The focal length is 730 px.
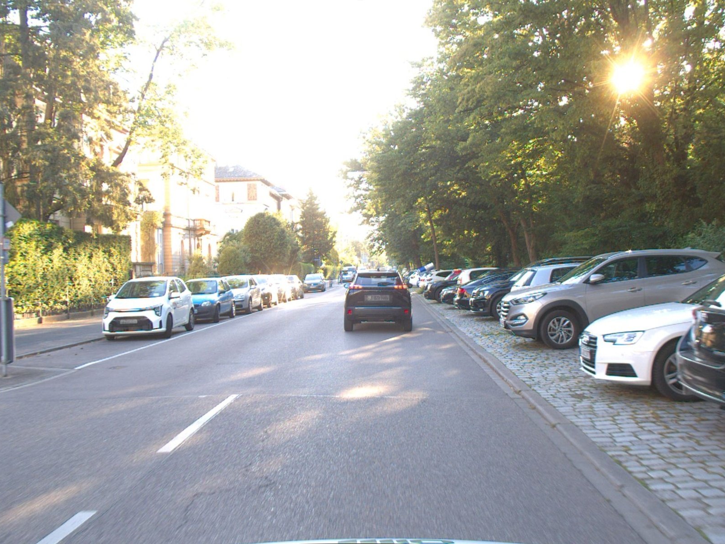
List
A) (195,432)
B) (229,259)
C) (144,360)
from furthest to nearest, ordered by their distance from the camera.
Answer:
(229,259), (144,360), (195,432)

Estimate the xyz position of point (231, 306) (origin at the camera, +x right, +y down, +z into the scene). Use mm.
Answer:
(-4617, 1170, 25722)

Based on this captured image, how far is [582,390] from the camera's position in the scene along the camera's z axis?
361 inches

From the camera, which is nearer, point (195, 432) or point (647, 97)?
point (195, 432)

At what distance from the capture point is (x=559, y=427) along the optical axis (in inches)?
285

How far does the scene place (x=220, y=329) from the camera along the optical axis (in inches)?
831

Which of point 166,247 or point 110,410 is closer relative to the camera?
point 110,410

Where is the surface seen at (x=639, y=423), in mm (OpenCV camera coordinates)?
(2717, 1421, 7216)

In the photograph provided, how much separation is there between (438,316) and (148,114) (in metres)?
16.1

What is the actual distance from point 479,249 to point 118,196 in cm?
2568

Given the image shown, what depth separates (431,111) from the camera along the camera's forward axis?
36.3m

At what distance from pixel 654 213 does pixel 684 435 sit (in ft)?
63.1

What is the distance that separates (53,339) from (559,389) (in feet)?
45.7

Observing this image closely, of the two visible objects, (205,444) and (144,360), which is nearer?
(205,444)

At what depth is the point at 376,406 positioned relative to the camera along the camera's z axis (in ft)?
28.0

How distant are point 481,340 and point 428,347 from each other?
57.9 inches

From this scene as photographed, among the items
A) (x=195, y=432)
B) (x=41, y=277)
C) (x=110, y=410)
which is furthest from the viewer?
(x=41, y=277)

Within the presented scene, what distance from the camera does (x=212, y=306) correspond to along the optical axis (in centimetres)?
2347

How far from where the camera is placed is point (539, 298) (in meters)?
13.4

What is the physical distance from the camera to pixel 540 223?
38.4m

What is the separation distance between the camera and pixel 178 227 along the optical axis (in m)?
60.4

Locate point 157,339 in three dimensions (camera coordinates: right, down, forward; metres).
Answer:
(-5.19, 1.63, 18.46)

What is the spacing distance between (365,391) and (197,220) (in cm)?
5804
